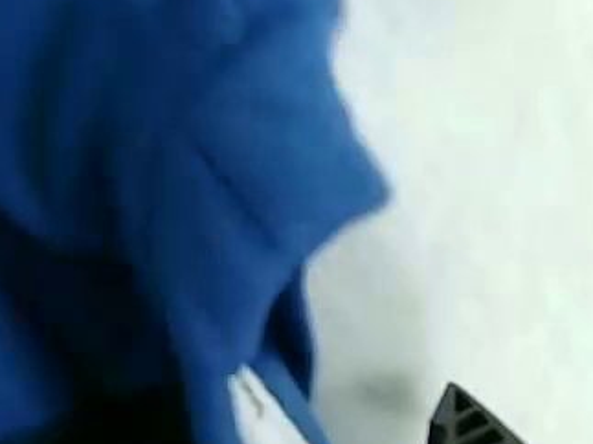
Query: What is the distance between the camera and pixel (503, 76) (centimeters)? Roughly is fine. Digits only.
Result: 13
Query: Pixel (432, 35) is how far from the camera (centimeters)? Roughly is fine. Digits only.
Result: 13
Query: Camera-to-pixel (537, 15) range (centimeters)? Roughly is fine. Digits only.
Result: 12
Query: what depth is pixel (379, 131) at
In centimeters, please. Roughly is fine. Digits only.
Result: 13
Query: I want to know how far pixel (325, 391) is from the camera. In centimeters, please. Roughly is fine. Digits only.
Result: 13
